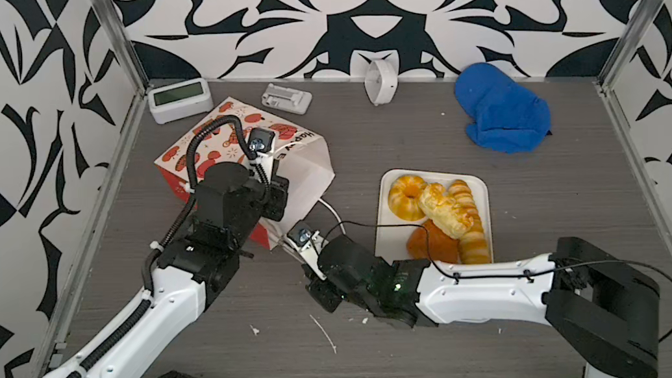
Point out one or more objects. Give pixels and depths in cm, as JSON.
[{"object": "white digital clock", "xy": [169, 102], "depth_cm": 112.7}, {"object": "blue cap", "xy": [506, 115], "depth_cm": 114.0}]
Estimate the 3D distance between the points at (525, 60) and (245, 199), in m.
0.873
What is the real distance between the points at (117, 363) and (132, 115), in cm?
87.9
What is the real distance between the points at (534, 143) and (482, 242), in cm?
28.9
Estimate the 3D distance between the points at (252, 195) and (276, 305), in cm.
27.6
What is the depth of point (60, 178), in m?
0.957
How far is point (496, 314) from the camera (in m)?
0.557
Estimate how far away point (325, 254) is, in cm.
66.7
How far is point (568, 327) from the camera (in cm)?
46.1
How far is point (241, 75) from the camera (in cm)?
125.6
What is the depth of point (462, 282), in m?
0.570
